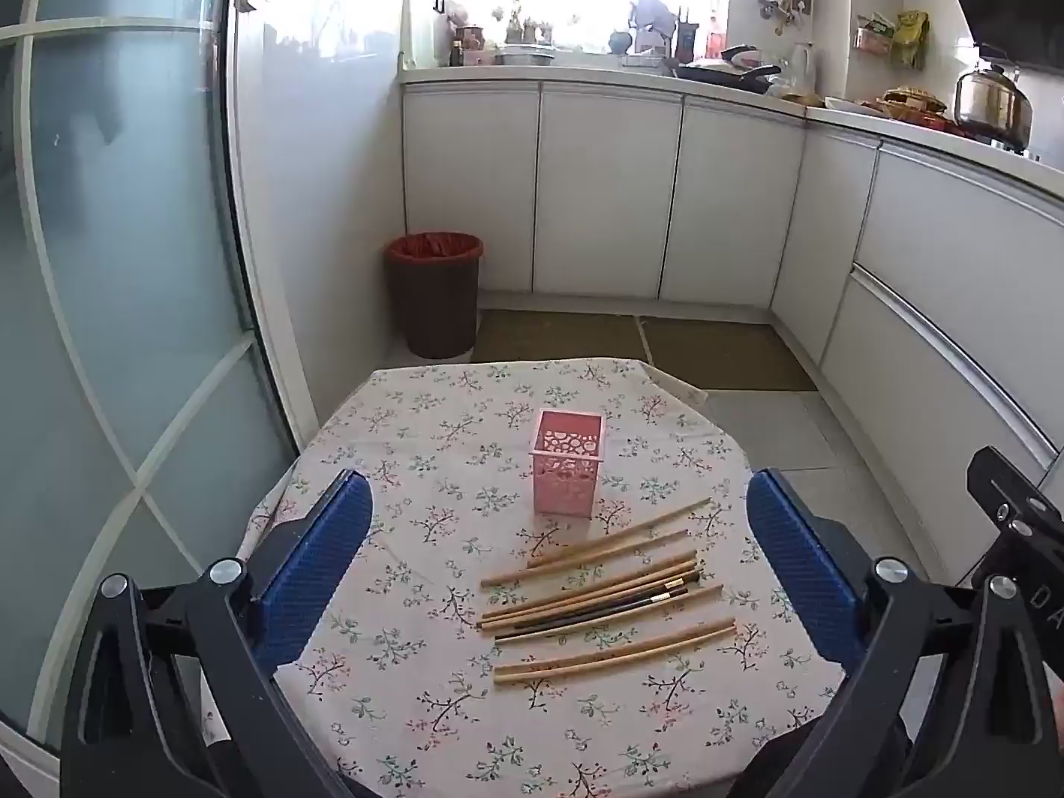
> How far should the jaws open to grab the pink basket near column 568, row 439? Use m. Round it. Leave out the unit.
0.07
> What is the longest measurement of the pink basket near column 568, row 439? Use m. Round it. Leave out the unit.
0.12
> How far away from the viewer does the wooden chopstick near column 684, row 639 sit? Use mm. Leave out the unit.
371
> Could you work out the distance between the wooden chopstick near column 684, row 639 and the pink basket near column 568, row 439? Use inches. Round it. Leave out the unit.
10
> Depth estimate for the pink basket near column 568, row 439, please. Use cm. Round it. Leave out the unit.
53
